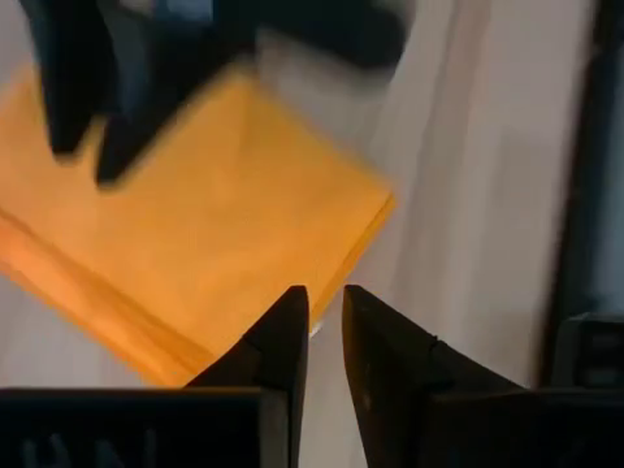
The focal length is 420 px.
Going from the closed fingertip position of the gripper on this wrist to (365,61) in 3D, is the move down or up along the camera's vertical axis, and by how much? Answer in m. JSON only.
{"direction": "up", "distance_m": 0.071}

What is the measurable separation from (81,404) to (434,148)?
0.255m

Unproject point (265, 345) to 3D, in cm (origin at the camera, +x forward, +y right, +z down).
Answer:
(7.3, -0.8, 1.9)

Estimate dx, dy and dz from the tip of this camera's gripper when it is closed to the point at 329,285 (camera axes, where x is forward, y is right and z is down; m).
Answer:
(0.121, 0.006, 0.008)

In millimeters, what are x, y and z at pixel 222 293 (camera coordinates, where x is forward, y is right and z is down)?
(219, -47, 31)

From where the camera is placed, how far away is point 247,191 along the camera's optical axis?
0.231 m

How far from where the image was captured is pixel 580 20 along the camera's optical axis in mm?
301

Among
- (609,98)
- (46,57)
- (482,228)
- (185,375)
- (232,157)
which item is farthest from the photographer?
(609,98)

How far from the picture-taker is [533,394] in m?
0.037

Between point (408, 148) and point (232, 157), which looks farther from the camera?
point (408, 148)

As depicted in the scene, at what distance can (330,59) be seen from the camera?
0.107 metres

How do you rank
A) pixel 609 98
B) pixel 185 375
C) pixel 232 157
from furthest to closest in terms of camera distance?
1. pixel 609 98
2. pixel 232 157
3. pixel 185 375

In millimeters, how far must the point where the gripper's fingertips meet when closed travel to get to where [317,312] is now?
119

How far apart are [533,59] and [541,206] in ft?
0.329

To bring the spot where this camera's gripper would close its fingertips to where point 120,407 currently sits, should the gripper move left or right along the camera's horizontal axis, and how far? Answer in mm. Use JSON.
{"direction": "left", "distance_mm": 19}

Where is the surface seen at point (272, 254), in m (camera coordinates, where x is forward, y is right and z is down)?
(0.227, -0.022, 0.011)

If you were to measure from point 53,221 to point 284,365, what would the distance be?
0.199m

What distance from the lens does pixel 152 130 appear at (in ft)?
0.518

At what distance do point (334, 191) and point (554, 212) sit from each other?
141 mm

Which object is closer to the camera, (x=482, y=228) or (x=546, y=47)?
(x=482, y=228)

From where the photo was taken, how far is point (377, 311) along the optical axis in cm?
9.1

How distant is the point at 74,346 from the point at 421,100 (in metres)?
0.243

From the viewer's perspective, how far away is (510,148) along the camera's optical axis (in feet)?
0.891

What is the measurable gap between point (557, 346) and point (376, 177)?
142 millimetres

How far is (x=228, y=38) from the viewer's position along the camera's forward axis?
5.40 inches

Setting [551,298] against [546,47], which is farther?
[546,47]

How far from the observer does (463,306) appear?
0.247 meters
